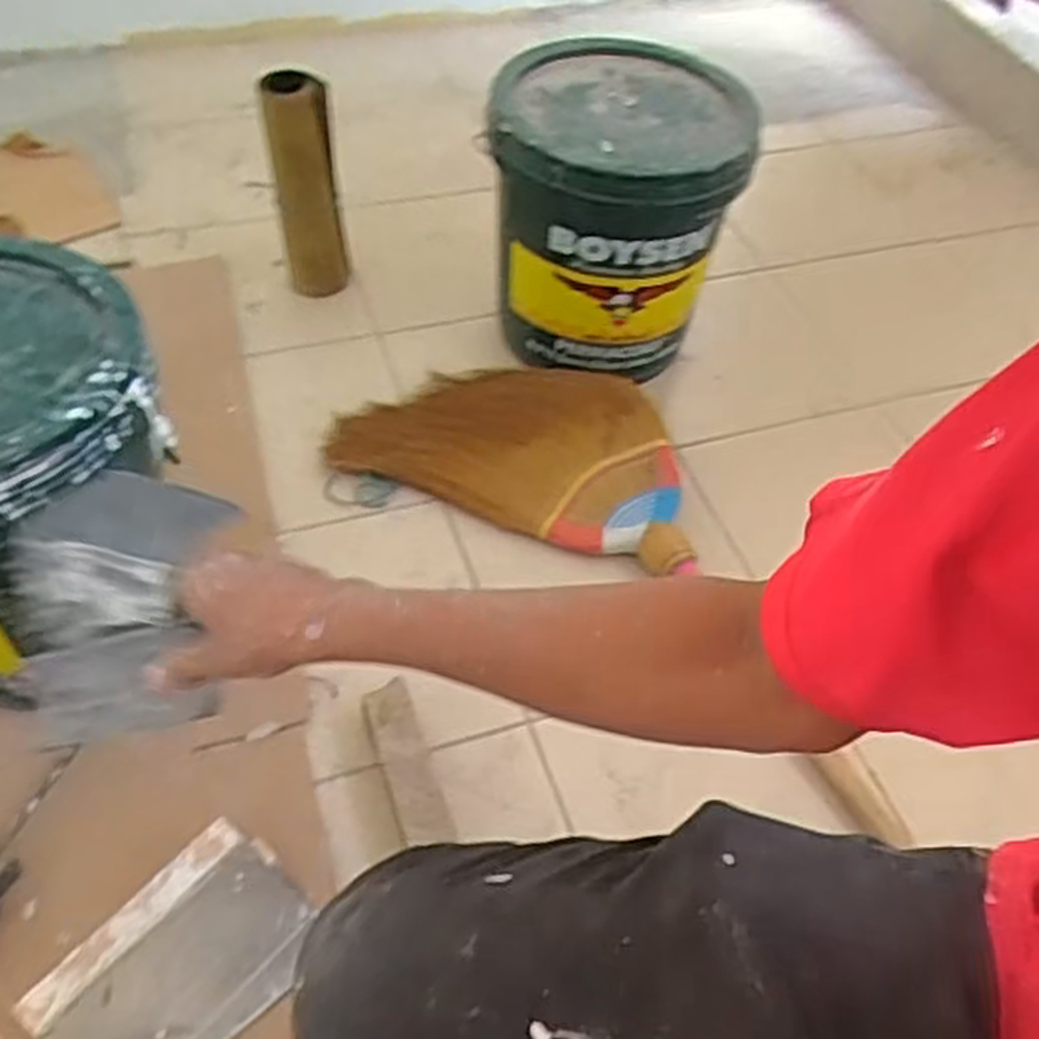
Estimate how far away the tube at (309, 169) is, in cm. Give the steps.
Edge pixels: (289, 68), (318, 297)
Physical size ≈ 31.7 cm
Size in the image = √((318 - 289)² + (297 - 68)²) = 231 px
Focal length ≈ 960 px
Distance = focal length × physical size / size in the image = 960 × 31.7 / 231 = 131.7 cm
